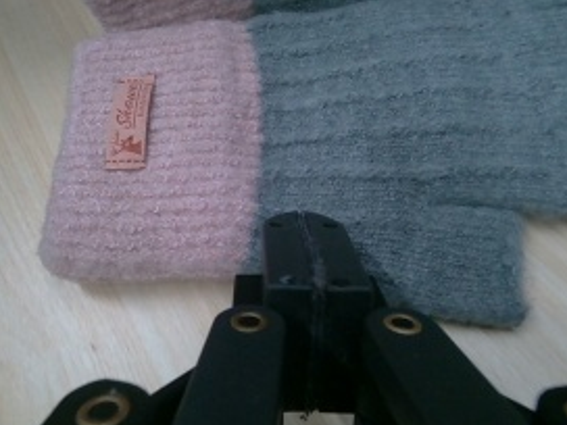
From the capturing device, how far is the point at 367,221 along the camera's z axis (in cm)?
9.8

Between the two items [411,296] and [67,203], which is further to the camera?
[67,203]

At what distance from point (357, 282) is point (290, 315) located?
1.2 cm

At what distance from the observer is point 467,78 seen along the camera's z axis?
0.114m

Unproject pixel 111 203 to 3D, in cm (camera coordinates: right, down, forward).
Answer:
(-4.5, -0.2, 11.7)

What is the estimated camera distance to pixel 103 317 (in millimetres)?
116

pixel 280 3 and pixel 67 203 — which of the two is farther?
pixel 280 3

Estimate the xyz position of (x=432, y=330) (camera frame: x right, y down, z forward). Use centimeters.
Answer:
(2.2, 1.7, 6.7)

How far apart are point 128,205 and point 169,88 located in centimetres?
3.9

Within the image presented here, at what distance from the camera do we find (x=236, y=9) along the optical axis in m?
0.147

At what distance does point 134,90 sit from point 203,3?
0.038 metres

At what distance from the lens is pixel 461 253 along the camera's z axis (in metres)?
0.094

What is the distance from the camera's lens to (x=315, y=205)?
9.9cm

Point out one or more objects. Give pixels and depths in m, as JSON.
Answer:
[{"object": "pink cuff", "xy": [151, 151], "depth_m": 0.123}, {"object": "small brown label", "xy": [130, 121], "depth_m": 0.126}]

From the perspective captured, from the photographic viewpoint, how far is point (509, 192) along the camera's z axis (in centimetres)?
9.9

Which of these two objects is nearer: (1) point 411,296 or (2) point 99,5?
(1) point 411,296

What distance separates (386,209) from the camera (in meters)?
0.098
